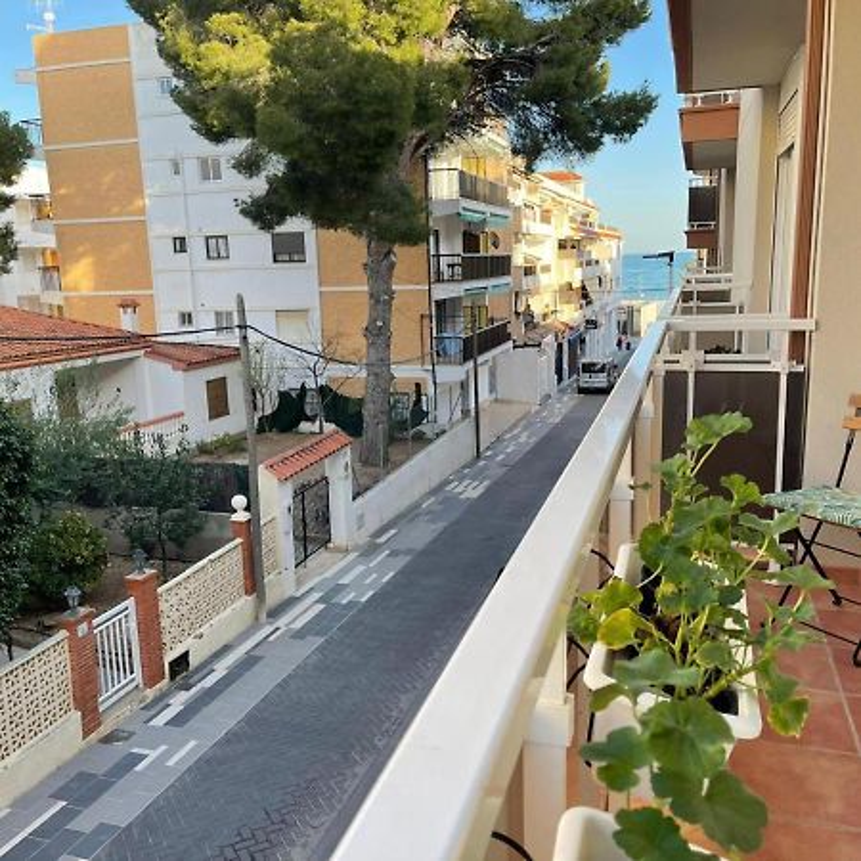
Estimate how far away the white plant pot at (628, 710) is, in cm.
119.0
